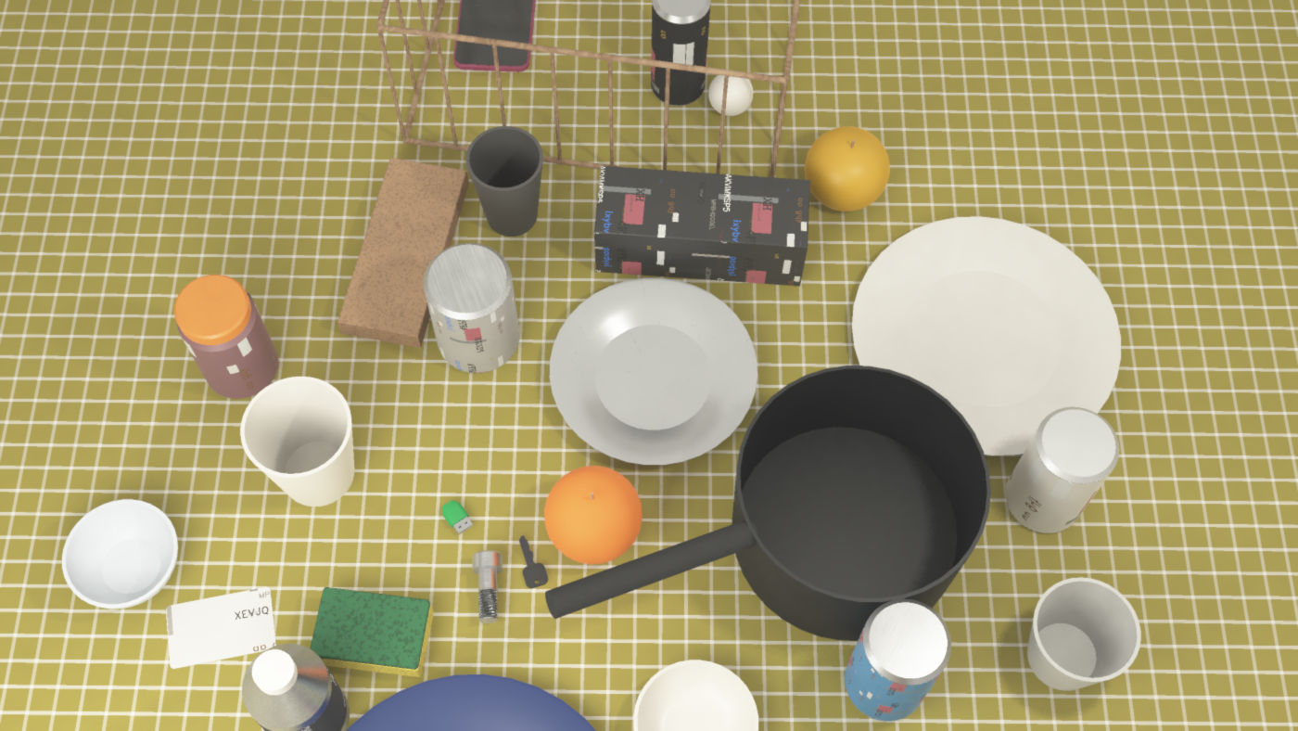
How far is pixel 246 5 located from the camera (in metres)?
1.577

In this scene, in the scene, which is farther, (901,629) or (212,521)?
(212,521)

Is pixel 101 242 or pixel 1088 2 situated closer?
pixel 101 242

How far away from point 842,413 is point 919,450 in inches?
2.93

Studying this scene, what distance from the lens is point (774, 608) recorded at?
1295 mm

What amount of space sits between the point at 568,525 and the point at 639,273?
28.1cm

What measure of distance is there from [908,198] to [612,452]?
386 mm

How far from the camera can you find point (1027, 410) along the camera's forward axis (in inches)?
54.37

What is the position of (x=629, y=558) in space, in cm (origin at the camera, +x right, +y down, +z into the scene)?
(-1.7, 16.3, 132.6)

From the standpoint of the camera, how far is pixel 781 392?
126.8 cm

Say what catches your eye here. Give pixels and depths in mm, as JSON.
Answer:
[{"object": "bottle", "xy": [294, 691], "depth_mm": 1150}]

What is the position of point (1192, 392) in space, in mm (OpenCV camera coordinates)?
(484, 24, 1399)

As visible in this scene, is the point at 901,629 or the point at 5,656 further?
the point at 5,656

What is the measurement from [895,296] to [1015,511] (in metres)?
0.227

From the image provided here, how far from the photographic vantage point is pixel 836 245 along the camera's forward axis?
1462mm

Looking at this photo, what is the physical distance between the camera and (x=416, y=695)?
1256 millimetres

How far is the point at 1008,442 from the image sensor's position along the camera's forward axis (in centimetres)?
136.1

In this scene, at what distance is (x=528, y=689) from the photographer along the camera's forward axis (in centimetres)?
125.8
